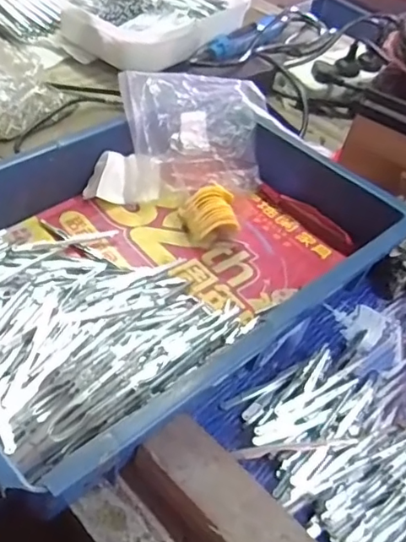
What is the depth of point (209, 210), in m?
0.53
